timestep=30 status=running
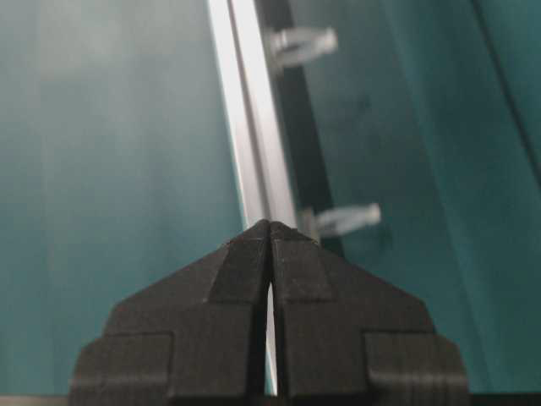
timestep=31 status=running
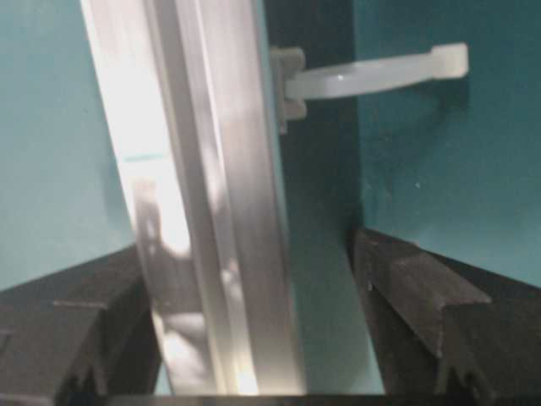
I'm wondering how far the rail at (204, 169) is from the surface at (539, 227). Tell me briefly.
Straight line: 11.2 cm.
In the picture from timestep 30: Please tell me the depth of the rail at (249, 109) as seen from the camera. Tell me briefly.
36.2 cm from the camera.
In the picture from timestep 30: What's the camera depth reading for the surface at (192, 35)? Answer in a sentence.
The camera is 41.5 cm from the surface at (192, 35).
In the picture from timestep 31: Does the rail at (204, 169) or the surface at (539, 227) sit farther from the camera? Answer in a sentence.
That's the surface at (539, 227).
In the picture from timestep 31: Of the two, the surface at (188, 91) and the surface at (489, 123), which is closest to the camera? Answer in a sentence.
I'd say the surface at (188, 91).
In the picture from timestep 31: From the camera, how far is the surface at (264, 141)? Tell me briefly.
Approximately 9.3 cm.
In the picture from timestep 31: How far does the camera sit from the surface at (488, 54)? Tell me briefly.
Close to 14.5 cm.
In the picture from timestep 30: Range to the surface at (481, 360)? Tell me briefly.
Around 32.0 cm.
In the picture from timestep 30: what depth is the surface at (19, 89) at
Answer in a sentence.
That's 43.0 cm.
